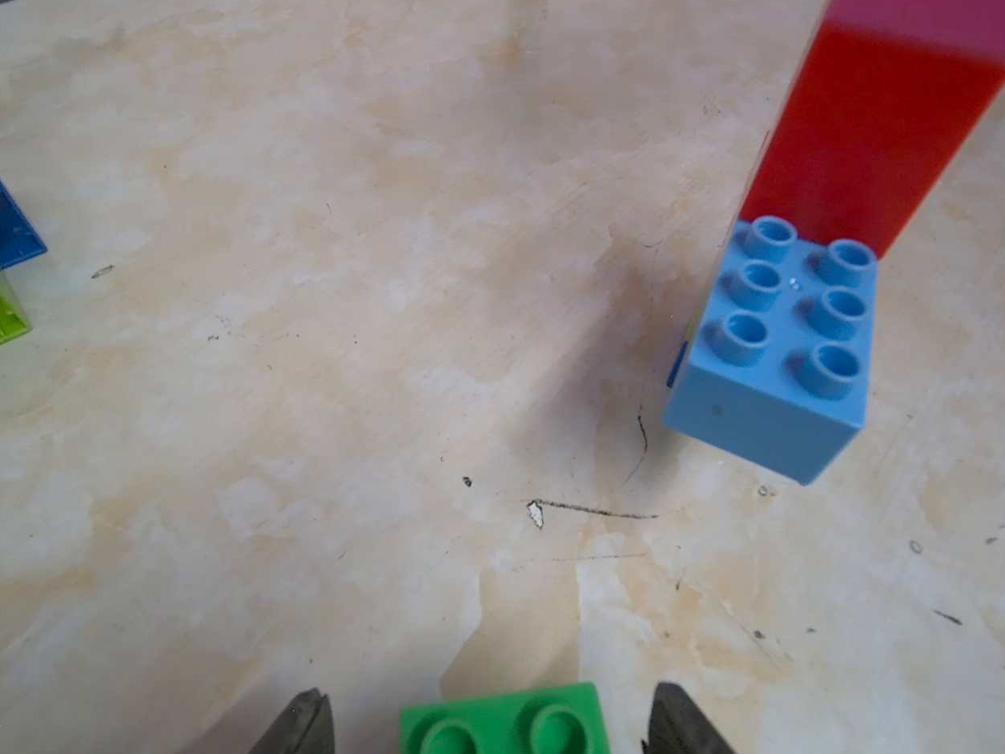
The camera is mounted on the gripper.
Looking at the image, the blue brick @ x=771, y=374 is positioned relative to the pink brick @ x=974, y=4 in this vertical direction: down.
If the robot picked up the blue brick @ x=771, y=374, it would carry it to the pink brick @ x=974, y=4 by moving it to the right in the frame.
